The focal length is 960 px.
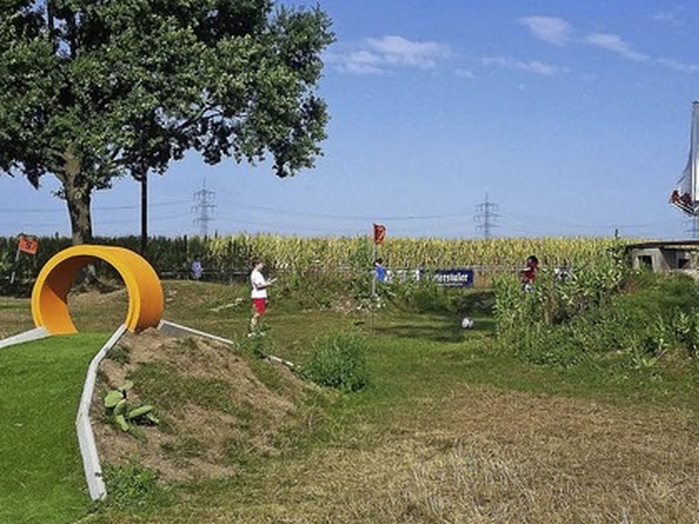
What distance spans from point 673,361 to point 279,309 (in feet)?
54.3

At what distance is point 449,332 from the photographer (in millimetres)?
23774

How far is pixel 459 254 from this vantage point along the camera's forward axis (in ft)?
189

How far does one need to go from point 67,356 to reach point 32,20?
2824 centimetres

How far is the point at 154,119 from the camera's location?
1446 inches

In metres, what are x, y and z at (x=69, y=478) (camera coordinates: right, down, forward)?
(-2.58, 1.99, 8.89)

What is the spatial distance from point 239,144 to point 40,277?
2369cm

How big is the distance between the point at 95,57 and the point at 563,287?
71.1 feet

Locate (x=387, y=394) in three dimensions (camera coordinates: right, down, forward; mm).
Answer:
(562, 1940, 13976)

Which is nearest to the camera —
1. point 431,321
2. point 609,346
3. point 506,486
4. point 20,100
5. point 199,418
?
point 506,486

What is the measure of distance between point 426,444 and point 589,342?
7569 mm

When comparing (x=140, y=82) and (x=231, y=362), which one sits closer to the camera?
(x=231, y=362)

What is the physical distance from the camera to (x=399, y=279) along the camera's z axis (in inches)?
1293

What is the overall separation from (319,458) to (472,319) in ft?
56.4

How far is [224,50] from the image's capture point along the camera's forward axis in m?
35.2

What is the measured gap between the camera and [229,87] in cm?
3509

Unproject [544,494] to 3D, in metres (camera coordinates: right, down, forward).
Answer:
(1.61, 1.91, 7.83)

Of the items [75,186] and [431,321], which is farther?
[75,186]

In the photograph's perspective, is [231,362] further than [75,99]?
No

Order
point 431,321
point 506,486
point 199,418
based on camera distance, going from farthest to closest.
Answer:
point 431,321 → point 199,418 → point 506,486

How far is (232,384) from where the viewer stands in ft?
40.8

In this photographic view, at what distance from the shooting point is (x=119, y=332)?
42.5 feet

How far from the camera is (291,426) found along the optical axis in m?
11.7
